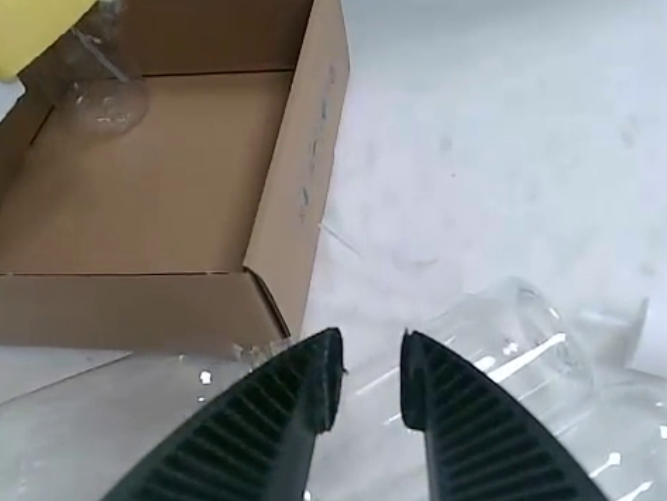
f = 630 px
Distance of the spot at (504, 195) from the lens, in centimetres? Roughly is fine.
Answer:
26 centimetres or so.
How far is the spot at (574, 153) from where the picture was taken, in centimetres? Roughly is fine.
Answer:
27 centimetres from the camera.
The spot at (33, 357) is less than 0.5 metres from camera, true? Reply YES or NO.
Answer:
YES
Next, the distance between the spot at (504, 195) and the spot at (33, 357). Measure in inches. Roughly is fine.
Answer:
Looks like 8 inches.
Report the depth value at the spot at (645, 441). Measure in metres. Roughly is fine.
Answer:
I'd estimate 0.19 metres.
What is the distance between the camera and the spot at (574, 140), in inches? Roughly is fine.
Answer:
11 inches or so.
